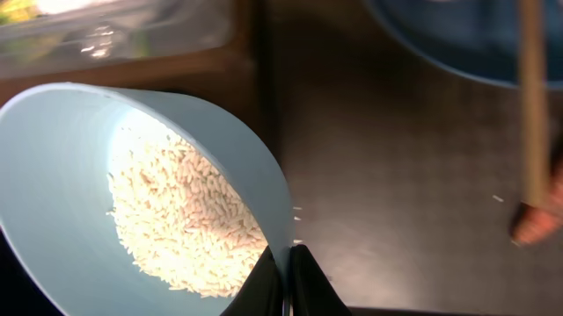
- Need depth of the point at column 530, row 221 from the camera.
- Roughly 18.0 centimeters.
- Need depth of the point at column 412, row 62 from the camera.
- Roughly 20.0 centimeters.
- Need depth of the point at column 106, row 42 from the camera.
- Roughly 25.3 centimeters.
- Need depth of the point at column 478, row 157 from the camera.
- Roughly 19.4 centimeters.
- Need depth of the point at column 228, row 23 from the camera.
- Roughly 23.1 centimeters.
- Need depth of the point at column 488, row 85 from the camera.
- Roughly 19.0 centimeters.
